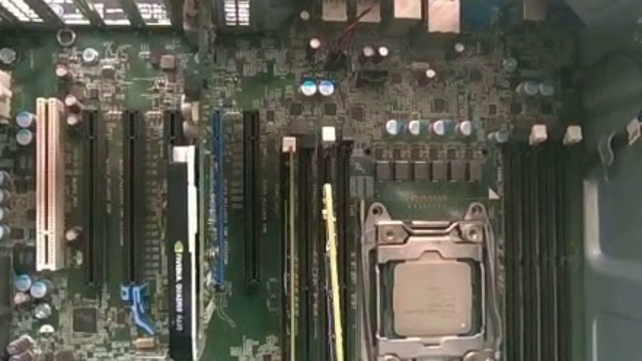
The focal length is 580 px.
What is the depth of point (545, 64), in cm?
32.7
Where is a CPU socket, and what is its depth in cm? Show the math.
Pixel: (431, 322)
Edge pixels: (361, 297), (494, 297)
Apparent size = 494 − 361 = 133 px
Actual size ≈ 7.4 cm
Distance from the camera = focal length × actual size / apparent size = 580 × 7.4 / 133 = 32.3 cm
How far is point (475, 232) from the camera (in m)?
0.314
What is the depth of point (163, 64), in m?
0.302
